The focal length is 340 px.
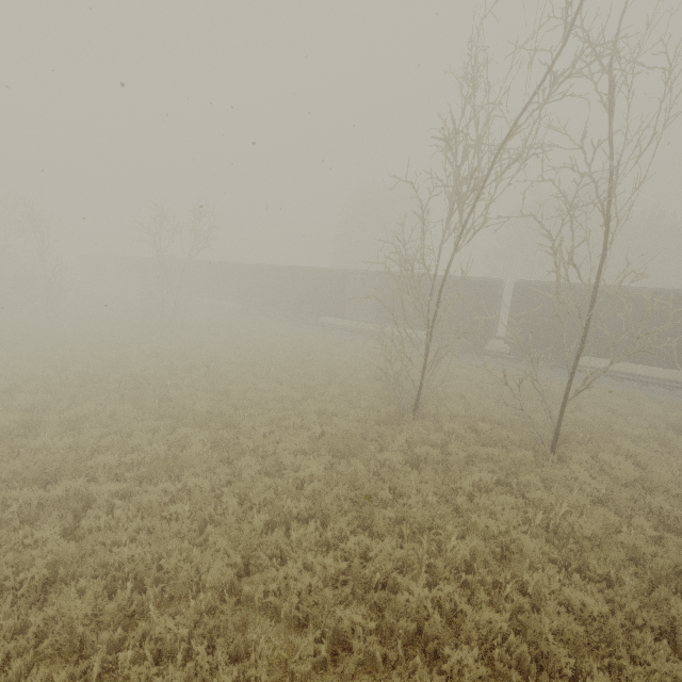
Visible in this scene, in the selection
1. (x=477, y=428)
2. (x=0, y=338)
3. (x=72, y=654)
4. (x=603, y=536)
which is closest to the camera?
(x=72, y=654)

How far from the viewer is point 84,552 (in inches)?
213

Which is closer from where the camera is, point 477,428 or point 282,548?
point 282,548

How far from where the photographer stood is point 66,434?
9.44m

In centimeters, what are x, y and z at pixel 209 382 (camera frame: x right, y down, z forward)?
(-539, 168, 1395)

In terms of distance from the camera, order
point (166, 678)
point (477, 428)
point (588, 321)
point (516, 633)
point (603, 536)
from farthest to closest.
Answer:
point (477, 428), point (588, 321), point (603, 536), point (516, 633), point (166, 678)

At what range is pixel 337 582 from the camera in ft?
18.8

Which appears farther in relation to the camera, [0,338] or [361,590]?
[0,338]

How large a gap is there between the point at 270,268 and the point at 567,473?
90.6ft

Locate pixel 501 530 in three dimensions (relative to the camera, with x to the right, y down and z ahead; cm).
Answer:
(311, 367, 661)

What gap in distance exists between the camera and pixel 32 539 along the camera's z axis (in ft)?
18.7

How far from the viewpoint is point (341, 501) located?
23.6ft

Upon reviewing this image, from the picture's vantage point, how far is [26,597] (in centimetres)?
496

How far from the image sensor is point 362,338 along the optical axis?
26.1 meters

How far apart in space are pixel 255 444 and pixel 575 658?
741cm

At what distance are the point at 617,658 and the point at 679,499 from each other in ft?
19.2

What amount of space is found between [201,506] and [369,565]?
3.58 meters

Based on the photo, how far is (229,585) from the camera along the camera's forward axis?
551 cm

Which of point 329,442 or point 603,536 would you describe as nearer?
point 603,536

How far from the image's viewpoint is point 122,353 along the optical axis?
16.6 m

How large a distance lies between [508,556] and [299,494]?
4.21 m
